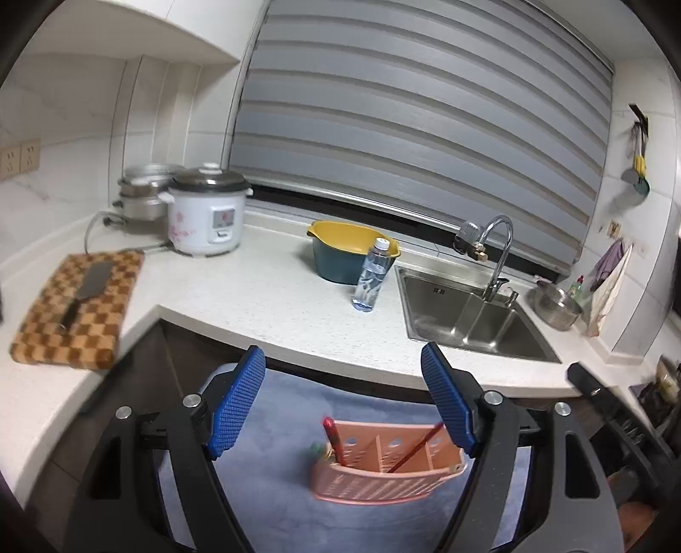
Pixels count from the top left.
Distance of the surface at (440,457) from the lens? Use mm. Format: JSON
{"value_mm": 281}

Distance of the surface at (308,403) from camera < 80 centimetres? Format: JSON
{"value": true}

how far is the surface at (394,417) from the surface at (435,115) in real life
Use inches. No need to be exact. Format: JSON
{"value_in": 38}

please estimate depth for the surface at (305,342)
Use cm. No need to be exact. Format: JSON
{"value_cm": 50}

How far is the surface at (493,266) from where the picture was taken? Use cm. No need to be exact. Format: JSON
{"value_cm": 103}

